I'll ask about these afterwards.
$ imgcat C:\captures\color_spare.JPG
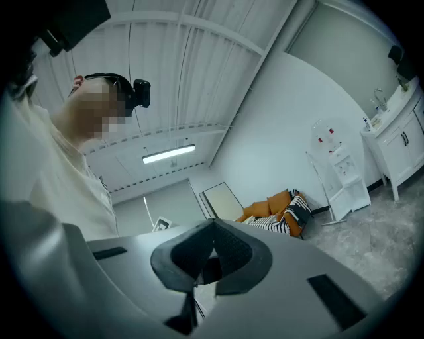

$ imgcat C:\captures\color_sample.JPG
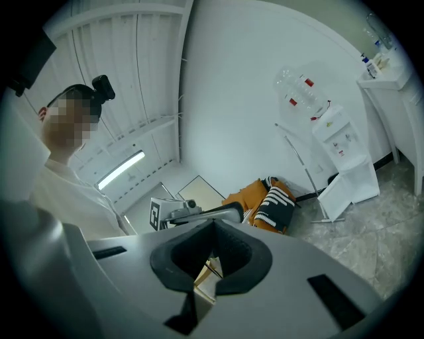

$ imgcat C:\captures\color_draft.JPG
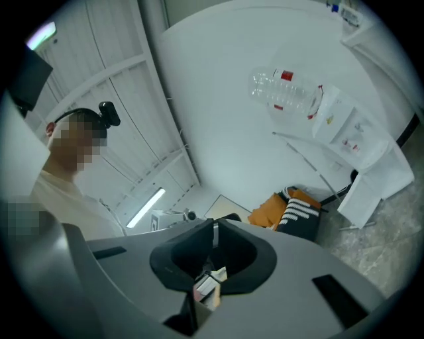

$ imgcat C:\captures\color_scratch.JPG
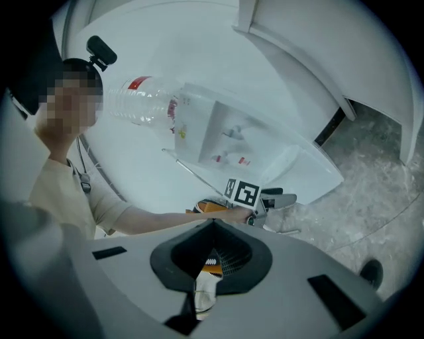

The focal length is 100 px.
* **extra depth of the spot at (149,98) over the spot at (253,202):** 0.3 feet.
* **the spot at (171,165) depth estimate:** 3.0 feet.
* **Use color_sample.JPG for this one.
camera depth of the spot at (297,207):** 3.7 feet.
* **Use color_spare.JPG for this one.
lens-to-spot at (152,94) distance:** 3.9 feet.
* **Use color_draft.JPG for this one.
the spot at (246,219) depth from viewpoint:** 8.8 feet.
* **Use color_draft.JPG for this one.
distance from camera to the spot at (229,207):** 9.9 feet.
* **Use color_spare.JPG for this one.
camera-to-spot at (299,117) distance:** 4.0 feet.
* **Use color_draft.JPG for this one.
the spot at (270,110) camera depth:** 2.4 feet.
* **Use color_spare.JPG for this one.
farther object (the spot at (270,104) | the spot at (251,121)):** The spot at (251,121).
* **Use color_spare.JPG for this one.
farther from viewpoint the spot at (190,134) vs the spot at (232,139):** The spot at (232,139).
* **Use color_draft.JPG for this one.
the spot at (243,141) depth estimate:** 3.9 feet.
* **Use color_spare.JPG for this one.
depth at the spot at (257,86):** 5.2 feet.
